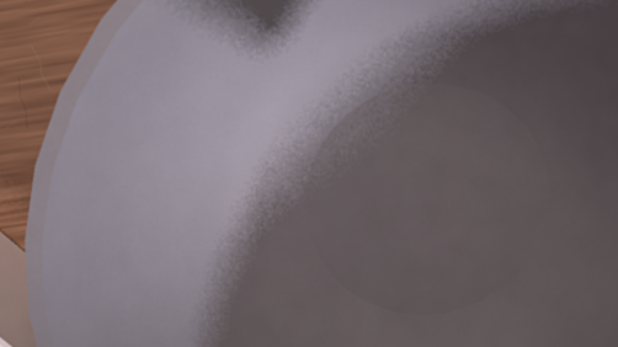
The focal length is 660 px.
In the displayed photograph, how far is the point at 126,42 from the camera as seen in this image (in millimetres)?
112

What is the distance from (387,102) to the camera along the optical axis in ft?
0.546

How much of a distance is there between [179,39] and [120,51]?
0.059 feet

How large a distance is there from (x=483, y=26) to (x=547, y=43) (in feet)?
0.050

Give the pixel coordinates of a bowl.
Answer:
[379, 175]

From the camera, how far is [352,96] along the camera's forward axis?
166mm

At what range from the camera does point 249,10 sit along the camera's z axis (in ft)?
0.445

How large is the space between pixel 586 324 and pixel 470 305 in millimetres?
29

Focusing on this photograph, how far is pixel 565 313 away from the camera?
0.175 m

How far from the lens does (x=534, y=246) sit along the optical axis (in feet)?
0.577

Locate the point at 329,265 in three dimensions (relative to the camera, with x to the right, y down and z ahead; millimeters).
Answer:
(5, 25, 179)

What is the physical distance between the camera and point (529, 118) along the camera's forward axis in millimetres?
166

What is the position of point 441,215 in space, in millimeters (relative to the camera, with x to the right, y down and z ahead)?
(35, 11, 174)

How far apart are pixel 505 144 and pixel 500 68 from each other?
0.78 inches

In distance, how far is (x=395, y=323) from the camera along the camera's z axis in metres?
0.182
